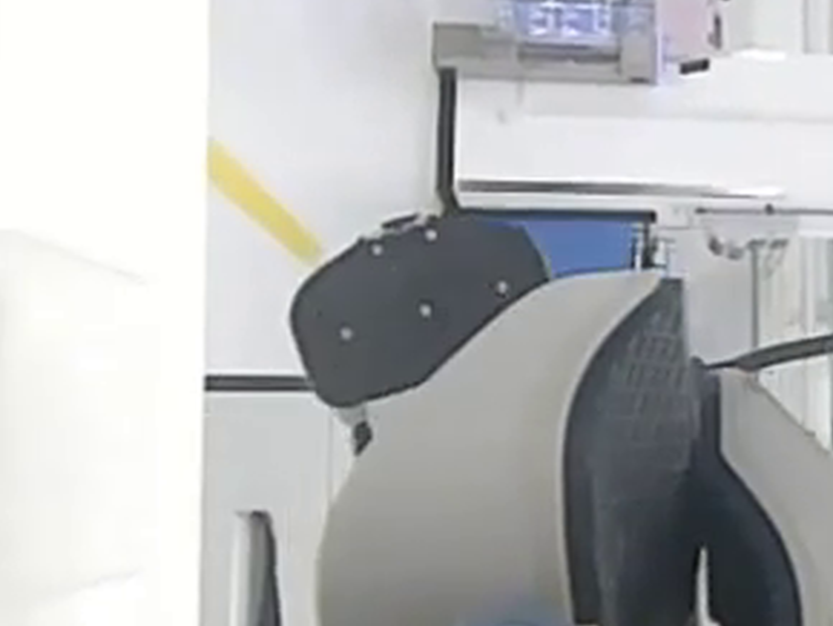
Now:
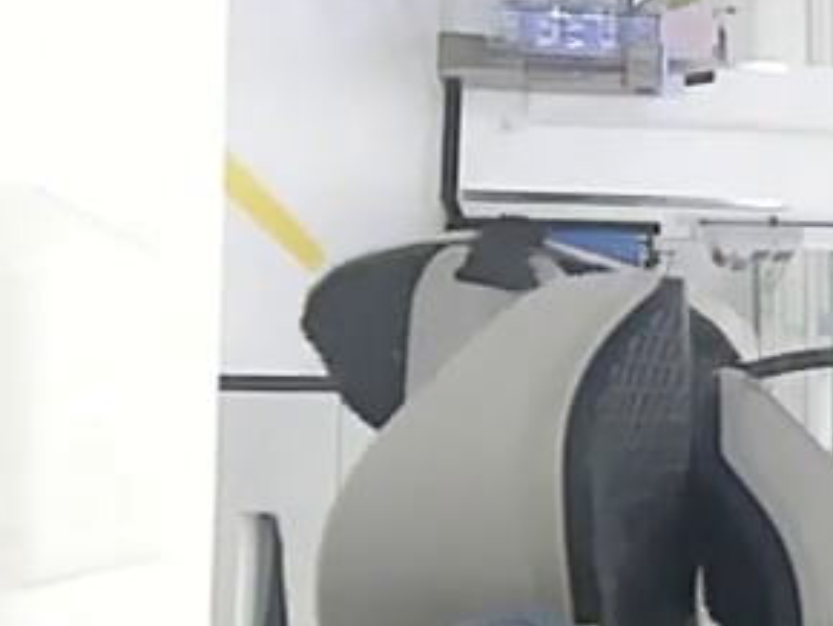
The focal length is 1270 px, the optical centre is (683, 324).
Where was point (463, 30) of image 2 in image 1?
[458, 20]
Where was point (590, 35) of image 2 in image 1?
[585, 25]
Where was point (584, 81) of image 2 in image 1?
[579, 71]
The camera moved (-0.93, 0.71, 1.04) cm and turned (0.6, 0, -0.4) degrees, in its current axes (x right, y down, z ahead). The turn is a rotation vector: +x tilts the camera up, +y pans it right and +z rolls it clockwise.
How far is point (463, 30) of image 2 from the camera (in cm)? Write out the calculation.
Same point in image 1: (458, 20)
Lens distortion: small
Without the rotation = (458, 20) rotated by (-0.6, 0, 0.4) degrees = (461, 32)
Shift in x = 461 - 463 = -2 px, too small to triangulate
Estimated depth ≈ 352.3 cm
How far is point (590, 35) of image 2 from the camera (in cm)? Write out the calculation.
Same point in image 1: (585, 25)
Lens distortion: small
Without the rotation = (585, 25) rotated by (-0.6, 0, 0.4) degrees = (587, 38)
Shift in x = 587 - 590 = -3 px, too small to triangulate
Estimated depth ≈ 342.9 cm
